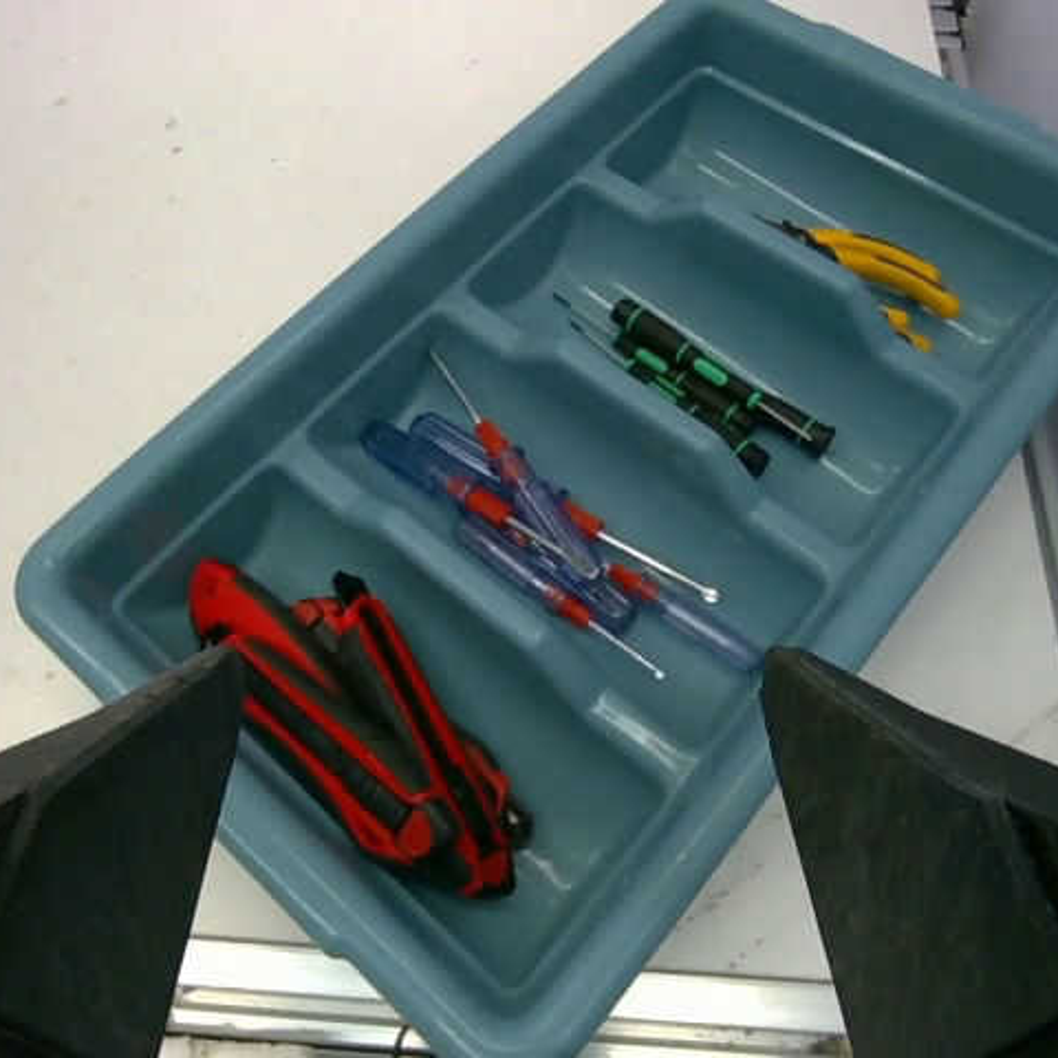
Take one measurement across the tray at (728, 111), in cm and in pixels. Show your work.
Actual span: about 29.3 cm
Edges: (339, 278), (856, 666)
Span in pixels = sqrt((856 - 339)^2 + (666 - 278)^2) = 646 px
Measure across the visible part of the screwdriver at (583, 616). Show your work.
Actual span: about 12.6 cm
Edges: (457, 522), (664, 677)
Span in pixels = sqrt((664 - 457)^2 + (677 - 522)^2) = 259 px
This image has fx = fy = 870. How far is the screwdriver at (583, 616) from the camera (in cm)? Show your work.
Depth = focal length * actual span / span in pixels = 870 * 12.6 / 259 = 42.3 cm
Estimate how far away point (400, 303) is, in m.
0.44
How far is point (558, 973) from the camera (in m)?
0.30
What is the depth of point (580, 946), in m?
0.30
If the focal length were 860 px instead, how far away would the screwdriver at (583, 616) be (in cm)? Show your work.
Depth = focal length * actual span / span in pixels = 860 * 12.6 / 259 = 41.8 cm
